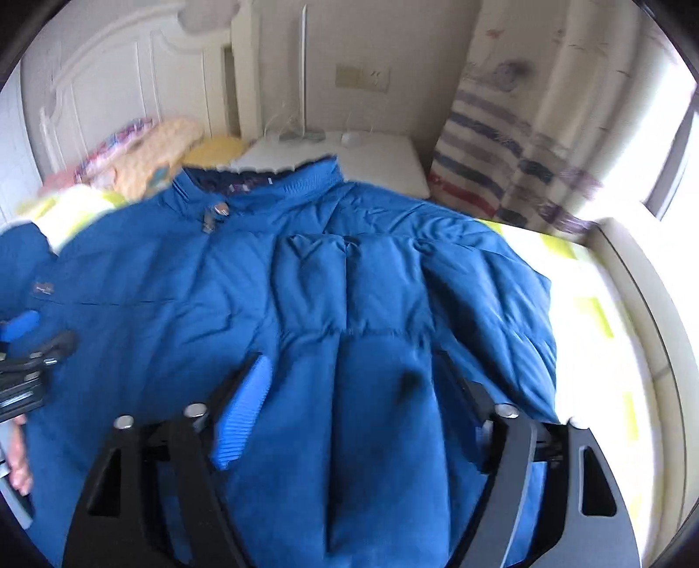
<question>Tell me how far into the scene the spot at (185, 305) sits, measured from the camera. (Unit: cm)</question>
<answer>approximately 13.2cm</answer>
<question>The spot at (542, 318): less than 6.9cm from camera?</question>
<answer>no</answer>
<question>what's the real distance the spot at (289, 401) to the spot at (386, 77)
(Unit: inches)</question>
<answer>approximately 35.1in</answer>
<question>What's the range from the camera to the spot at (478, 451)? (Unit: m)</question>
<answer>approximately 0.062m</answer>
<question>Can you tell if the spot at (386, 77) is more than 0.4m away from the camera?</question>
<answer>yes</answer>
